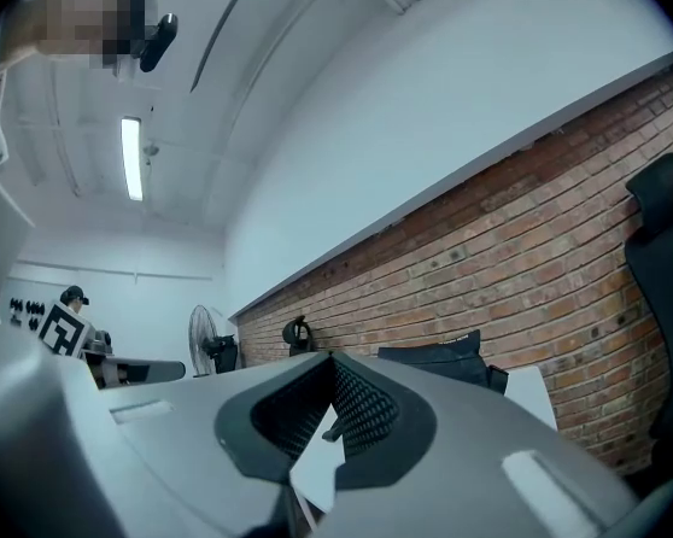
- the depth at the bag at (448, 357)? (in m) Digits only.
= 0.389
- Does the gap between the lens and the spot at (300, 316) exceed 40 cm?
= Yes
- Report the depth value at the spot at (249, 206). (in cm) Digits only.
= 200.4
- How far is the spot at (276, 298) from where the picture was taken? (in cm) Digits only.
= 161.6
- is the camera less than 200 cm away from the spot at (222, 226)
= No
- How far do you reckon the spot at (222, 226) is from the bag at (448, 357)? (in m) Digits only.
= 3.666
